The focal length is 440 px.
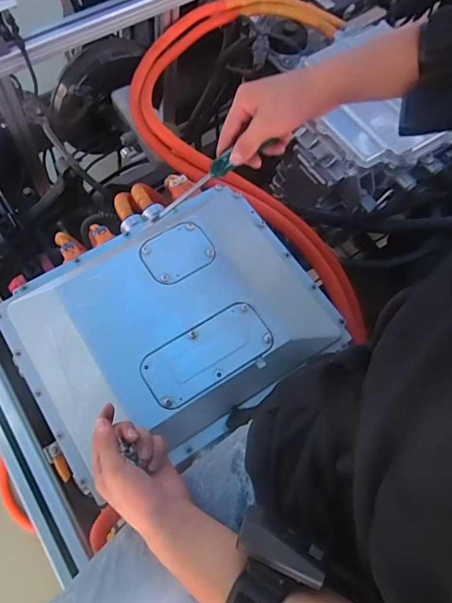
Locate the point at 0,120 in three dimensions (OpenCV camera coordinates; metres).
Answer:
(-0.470, -0.375, 0.862)

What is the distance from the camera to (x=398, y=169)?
778mm

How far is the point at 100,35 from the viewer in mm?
835

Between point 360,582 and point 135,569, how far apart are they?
20.4 centimetres

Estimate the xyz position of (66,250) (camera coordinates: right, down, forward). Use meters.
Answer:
(-0.238, -0.075, 0.628)

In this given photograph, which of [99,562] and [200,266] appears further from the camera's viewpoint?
[200,266]

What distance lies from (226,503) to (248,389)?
0.509 feet

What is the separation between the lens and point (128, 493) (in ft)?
1.318

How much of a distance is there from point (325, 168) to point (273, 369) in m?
0.405

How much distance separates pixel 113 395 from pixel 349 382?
0.889 feet

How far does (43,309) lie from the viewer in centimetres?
55.0

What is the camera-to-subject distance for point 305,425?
445 mm

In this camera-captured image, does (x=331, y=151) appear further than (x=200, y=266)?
Yes

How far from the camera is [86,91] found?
862 millimetres

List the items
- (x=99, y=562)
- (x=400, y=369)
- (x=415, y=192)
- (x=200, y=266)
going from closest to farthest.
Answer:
1. (x=400, y=369)
2. (x=99, y=562)
3. (x=200, y=266)
4. (x=415, y=192)

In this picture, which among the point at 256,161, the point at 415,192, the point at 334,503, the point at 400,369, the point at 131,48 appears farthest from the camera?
the point at 131,48

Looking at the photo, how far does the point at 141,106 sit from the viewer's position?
2.629ft

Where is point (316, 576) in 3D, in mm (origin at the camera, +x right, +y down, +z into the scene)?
(66, 207, 346)

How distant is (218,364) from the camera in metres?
0.556

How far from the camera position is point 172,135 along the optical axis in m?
0.768

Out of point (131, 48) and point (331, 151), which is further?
point (131, 48)

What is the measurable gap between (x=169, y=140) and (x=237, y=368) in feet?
1.437

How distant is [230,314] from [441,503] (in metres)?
0.344
